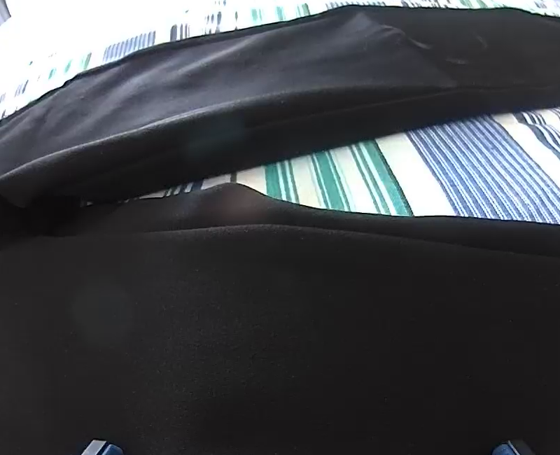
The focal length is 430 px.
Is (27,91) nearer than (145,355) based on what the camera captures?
No

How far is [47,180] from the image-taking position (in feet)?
0.545

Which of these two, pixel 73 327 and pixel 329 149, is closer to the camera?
pixel 73 327

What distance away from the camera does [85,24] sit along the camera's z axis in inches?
19.82

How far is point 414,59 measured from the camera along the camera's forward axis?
0.743 ft

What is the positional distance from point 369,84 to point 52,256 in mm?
163

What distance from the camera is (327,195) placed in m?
0.161

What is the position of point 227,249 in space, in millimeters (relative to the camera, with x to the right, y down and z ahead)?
(-16, 7, 132)

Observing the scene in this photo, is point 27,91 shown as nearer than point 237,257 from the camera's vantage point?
No

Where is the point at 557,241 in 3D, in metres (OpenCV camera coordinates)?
(0.091, 0.000, 0.122)

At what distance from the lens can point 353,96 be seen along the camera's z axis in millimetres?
195

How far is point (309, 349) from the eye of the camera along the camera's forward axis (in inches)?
4.28

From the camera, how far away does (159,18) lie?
16.46 inches

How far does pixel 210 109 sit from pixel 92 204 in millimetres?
66

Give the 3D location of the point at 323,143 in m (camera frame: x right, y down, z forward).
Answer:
(0.018, -0.037, 0.186)

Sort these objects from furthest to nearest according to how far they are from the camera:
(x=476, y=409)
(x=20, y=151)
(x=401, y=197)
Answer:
(x=20, y=151) > (x=401, y=197) > (x=476, y=409)

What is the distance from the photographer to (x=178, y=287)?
12.7 cm

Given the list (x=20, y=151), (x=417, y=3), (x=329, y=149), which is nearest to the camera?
(x=329, y=149)

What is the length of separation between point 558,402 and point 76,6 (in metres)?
0.837

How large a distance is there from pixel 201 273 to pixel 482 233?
8.9cm

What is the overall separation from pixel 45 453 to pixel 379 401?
96 mm

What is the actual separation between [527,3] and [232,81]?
1.247ft

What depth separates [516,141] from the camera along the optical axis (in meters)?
0.183
